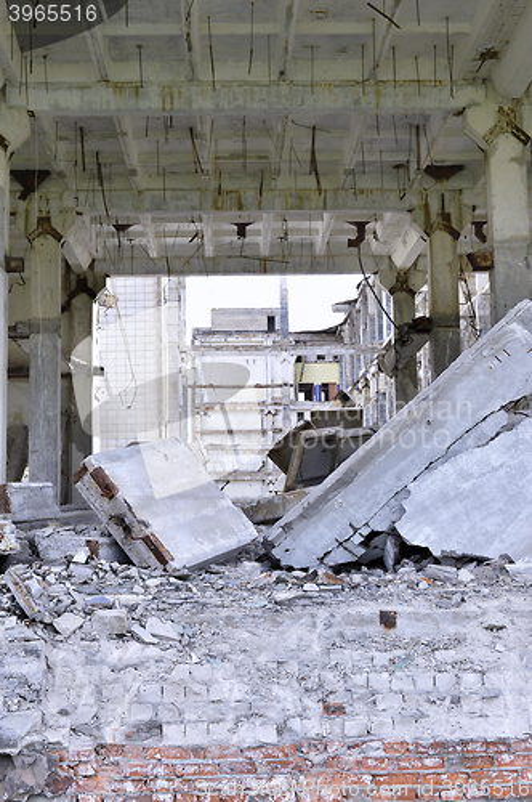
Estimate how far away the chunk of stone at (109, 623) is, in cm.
470.7
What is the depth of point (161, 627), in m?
4.750
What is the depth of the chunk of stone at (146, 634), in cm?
467.0
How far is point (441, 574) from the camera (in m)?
5.820
